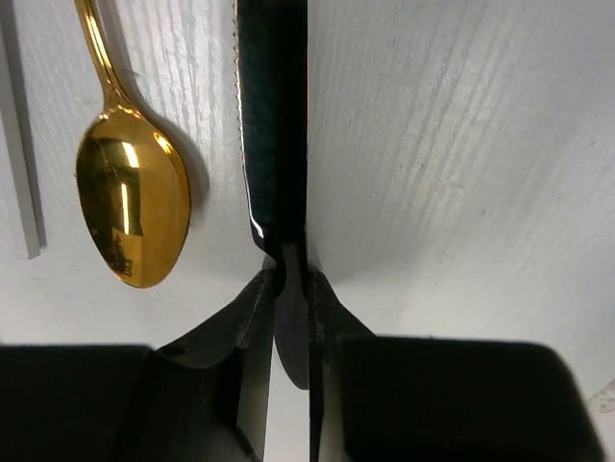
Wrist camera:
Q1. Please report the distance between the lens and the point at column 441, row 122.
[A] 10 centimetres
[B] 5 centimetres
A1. A

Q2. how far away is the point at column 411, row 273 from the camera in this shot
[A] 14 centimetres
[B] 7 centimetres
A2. A

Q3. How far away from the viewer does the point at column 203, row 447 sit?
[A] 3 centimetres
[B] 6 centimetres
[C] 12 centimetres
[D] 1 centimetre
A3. B

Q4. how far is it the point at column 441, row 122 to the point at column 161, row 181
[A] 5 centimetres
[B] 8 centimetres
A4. B

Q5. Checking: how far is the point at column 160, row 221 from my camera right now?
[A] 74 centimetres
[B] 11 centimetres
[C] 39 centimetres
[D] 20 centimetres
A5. B

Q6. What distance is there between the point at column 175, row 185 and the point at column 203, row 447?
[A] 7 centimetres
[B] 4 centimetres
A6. A

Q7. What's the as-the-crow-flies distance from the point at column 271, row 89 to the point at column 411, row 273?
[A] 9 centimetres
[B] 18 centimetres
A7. A

